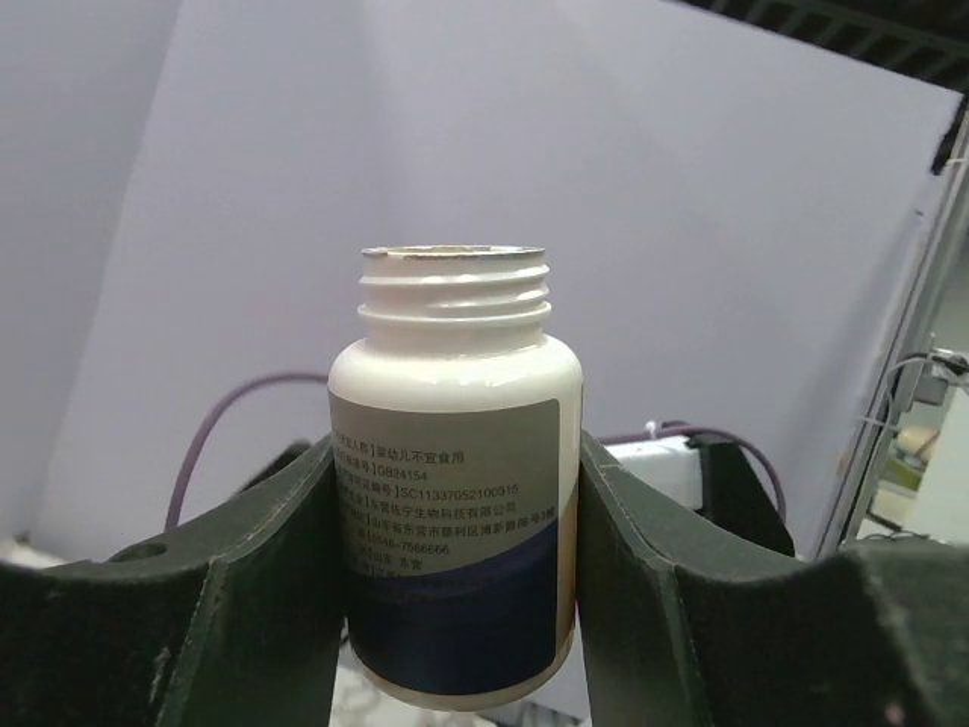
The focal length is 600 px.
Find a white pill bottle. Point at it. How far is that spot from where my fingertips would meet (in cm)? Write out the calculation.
Where the fingertips would meet: pixel (463, 445), depth: about 14.9 cm
White pill bottle: pixel (456, 402), depth: about 9.6 cm
Ahead = object depth - fingertip depth = 9.6 - 14.9 = -5.3 cm
Right of the fingertips: about 0.1 cm
Down from the fingertips: about -1.4 cm
Distance = sqrt(ahead^2 + right^2 + down^2) = sqrt((-5.3)^2 + 0.1^2 + (-1.4)^2) = 5.5 cm
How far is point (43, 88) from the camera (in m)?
0.630
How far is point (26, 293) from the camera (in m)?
0.700
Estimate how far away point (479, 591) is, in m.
0.104
